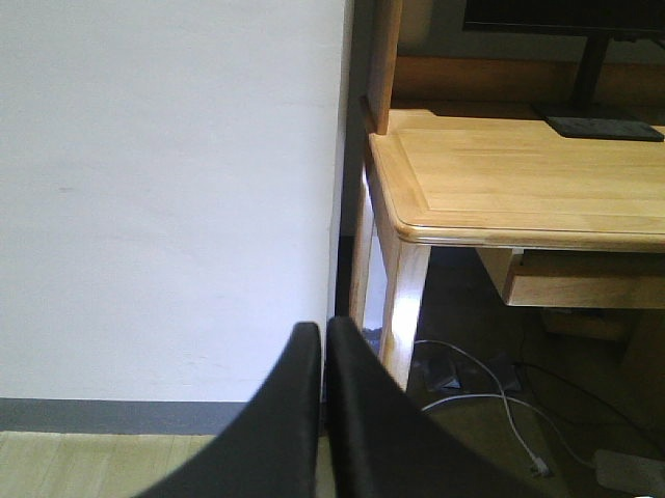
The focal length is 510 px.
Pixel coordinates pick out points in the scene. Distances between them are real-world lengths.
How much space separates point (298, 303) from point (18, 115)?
1.846ft

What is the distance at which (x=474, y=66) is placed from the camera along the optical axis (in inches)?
38.88

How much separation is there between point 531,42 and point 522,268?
584 millimetres

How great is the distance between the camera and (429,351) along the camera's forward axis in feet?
4.756

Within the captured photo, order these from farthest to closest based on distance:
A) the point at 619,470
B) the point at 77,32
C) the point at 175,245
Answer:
the point at 619,470, the point at 175,245, the point at 77,32

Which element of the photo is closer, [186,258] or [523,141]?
[523,141]

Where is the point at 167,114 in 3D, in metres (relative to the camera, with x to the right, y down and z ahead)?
(-0.237, -0.175, 0.801)

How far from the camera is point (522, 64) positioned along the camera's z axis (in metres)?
0.984

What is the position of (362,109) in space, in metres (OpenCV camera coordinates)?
(0.074, -0.213, 0.927)

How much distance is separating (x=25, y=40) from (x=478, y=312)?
1.359 m

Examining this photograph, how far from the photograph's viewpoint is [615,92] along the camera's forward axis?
3.328 feet

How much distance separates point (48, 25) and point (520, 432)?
125.3cm

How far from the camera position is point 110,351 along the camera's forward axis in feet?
3.405

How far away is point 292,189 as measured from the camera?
34.12 inches

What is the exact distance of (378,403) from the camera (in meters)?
0.082

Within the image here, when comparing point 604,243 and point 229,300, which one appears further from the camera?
point 229,300

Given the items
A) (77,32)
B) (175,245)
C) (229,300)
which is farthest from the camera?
(229,300)

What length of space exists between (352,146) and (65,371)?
0.750 meters

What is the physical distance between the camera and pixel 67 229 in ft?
2.953

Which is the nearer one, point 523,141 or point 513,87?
point 523,141

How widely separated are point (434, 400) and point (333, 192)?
2.323 feet

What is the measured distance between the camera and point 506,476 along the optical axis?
0.062m

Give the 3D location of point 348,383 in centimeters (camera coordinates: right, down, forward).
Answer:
(0.5, 2.7, 8.9)
